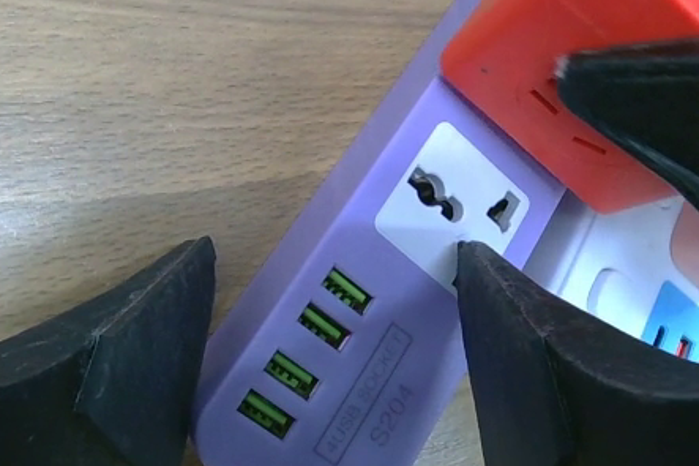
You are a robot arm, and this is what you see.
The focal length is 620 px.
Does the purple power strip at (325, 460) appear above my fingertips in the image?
no
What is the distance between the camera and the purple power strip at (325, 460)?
13.1 centimetres
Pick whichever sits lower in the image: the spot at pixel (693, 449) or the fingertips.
the spot at pixel (693, 449)
